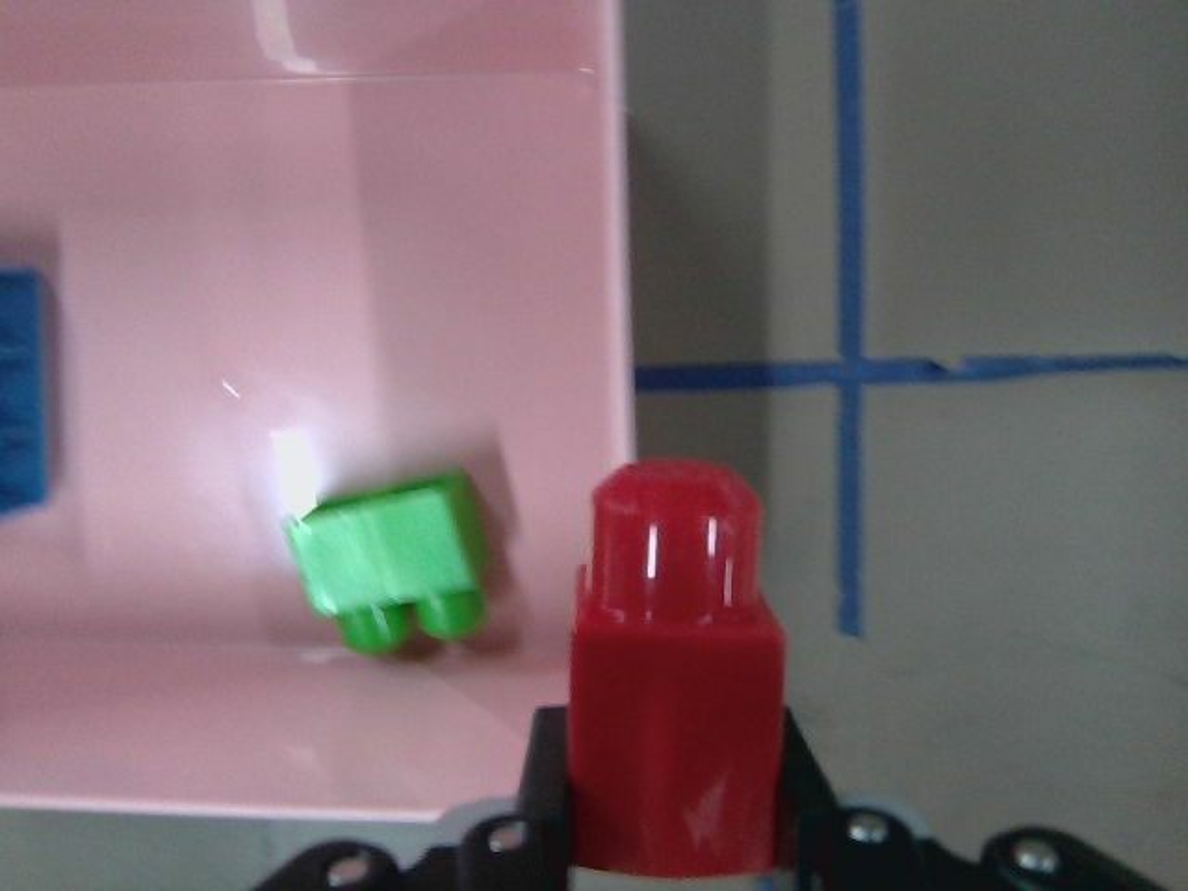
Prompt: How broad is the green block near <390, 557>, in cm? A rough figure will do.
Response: around 7 centimetres

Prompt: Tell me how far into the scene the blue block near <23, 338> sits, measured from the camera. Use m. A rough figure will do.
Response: around 0.34 metres

